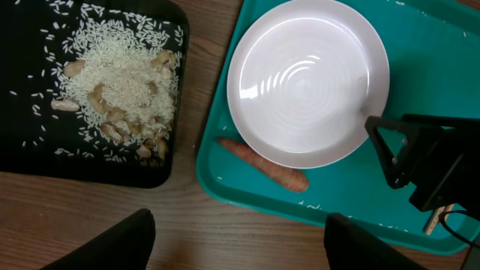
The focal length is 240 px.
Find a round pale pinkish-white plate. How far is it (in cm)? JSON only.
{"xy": [309, 82], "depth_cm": 28.5}
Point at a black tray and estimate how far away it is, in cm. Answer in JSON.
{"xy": [27, 17], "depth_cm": 24.5}
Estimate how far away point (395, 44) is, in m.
0.289
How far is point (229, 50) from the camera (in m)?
0.261
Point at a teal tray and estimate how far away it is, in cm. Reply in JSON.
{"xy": [427, 28], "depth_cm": 28.8}
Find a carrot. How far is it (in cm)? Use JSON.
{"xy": [289, 176], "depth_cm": 28.7}
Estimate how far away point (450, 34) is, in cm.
29.3
